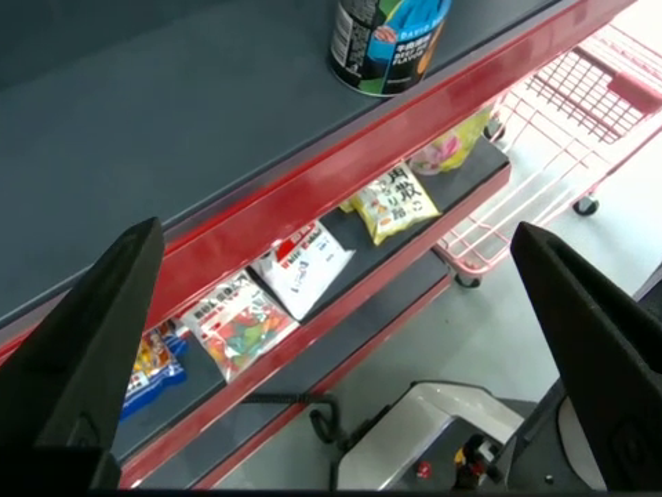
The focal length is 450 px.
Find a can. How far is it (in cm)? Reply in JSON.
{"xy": [385, 35], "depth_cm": 26.0}
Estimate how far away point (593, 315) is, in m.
0.09
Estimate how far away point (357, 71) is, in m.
0.28
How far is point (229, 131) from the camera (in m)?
0.27
